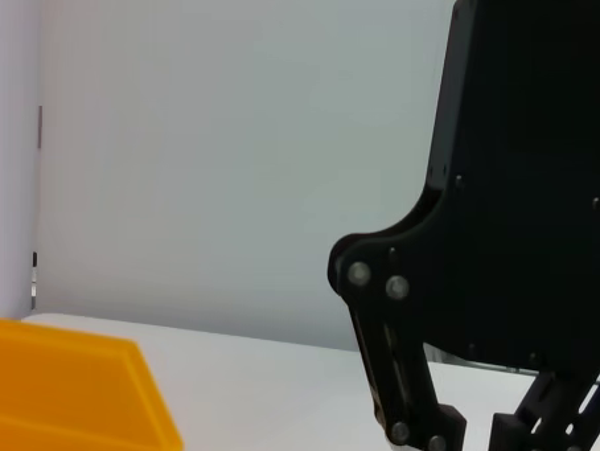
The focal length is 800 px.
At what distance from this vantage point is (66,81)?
2.659 ft

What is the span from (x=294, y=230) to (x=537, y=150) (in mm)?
633

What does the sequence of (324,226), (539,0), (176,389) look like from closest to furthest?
(539,0), (176,389), (324,226)

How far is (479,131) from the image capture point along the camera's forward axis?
0.188 m

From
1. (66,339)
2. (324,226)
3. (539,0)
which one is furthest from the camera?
(324,226)

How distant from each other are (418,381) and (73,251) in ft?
2.329

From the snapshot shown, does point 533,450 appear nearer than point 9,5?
Yes

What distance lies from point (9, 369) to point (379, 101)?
1.417ft

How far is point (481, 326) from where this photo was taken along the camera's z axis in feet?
0.630

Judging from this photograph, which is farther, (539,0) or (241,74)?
(241,74)

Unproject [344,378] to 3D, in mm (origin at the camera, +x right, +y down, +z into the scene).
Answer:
(40, 139, 735)

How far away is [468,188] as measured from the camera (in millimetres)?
189

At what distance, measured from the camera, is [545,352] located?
0.636 feet

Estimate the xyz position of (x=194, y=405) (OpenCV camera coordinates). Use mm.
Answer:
(-85, 146, 665)

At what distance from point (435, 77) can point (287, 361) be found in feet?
0.998

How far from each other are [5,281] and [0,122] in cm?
15.9

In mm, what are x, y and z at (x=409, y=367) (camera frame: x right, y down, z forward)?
(26, 34, 193)

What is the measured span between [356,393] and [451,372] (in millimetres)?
113

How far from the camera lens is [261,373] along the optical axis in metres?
0.732

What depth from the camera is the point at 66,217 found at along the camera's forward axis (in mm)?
844

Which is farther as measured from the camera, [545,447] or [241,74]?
[241,74]

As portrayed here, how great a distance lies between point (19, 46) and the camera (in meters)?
0.763

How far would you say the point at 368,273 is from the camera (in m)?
0.189
